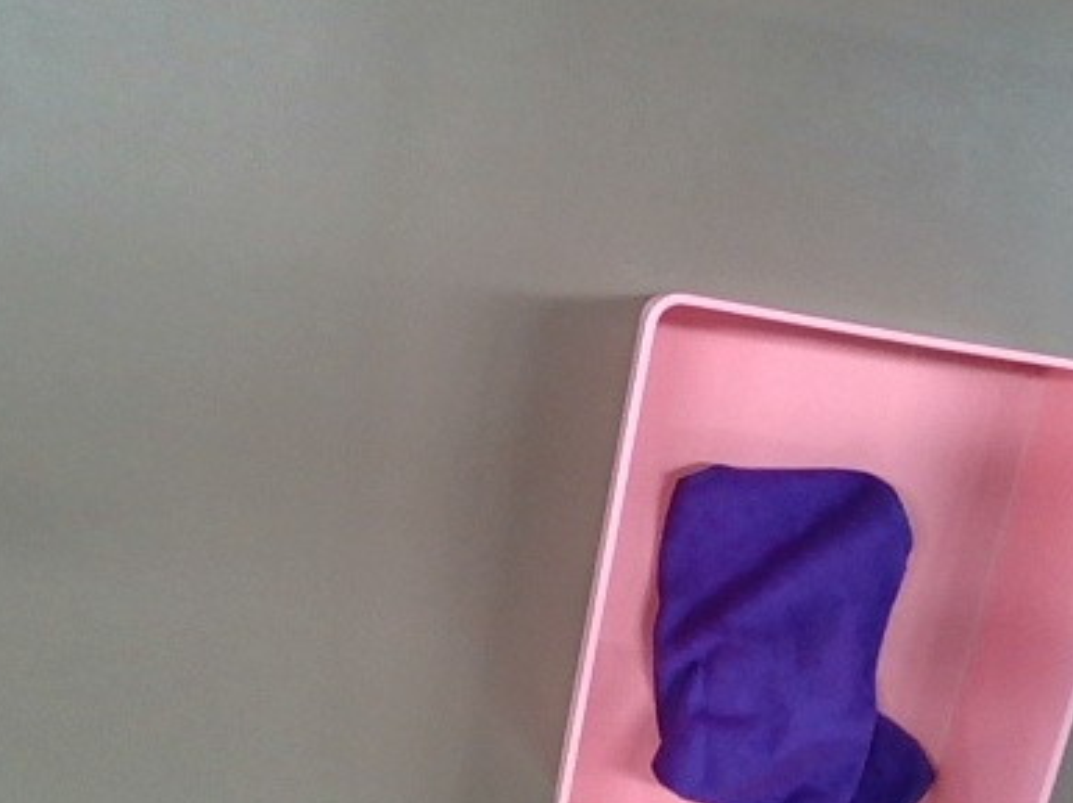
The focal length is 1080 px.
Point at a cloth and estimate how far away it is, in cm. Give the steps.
Pixel: (779, 559)
Edge pixels: (654, 659), (877, 659)
Span in the image = 877 − 654 = 223 px
Real span ≈ 12.2 cm
Distance from the camera = focal length × real span / span in the image = 1080 × 12.2 / 223 = 59.1 cm
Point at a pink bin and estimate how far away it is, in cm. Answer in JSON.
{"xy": [1016, 454], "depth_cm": 58.9}
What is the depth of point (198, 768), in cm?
61.9
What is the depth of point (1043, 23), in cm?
53.4
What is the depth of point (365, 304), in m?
0.556
